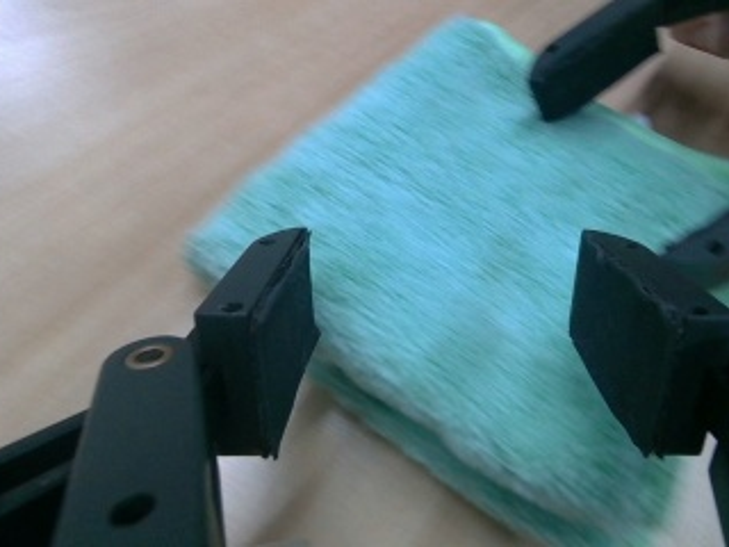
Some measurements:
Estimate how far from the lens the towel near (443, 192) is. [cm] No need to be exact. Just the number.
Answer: 13
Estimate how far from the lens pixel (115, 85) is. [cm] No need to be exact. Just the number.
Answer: 17
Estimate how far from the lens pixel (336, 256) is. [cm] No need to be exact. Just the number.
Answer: 11
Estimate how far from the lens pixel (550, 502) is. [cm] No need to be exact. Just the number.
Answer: 9
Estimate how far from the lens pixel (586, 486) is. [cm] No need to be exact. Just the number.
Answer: 9
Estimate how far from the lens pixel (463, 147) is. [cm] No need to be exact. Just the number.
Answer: 14
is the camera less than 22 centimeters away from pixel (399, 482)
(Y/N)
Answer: Y.
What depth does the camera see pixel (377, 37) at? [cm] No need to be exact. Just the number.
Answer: 19
